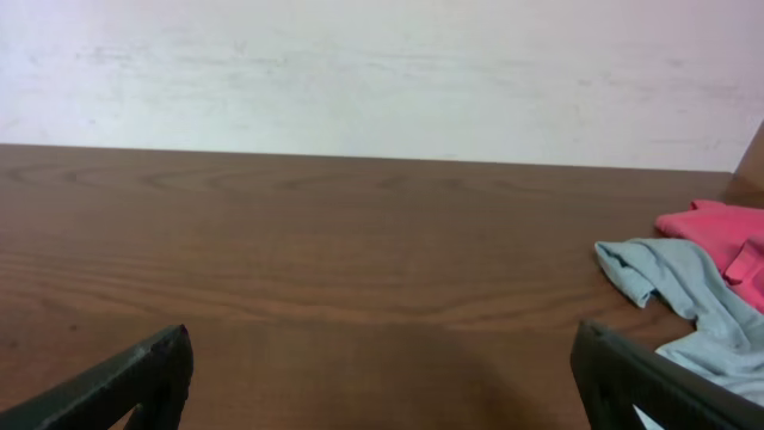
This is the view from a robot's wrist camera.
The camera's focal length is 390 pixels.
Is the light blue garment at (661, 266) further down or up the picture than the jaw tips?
up

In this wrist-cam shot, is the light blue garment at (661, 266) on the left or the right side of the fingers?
right

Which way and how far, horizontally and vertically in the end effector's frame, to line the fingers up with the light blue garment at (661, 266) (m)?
right 0.258 meters / down 0.119 meters

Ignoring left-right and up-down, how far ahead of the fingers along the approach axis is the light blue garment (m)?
0.229 meters

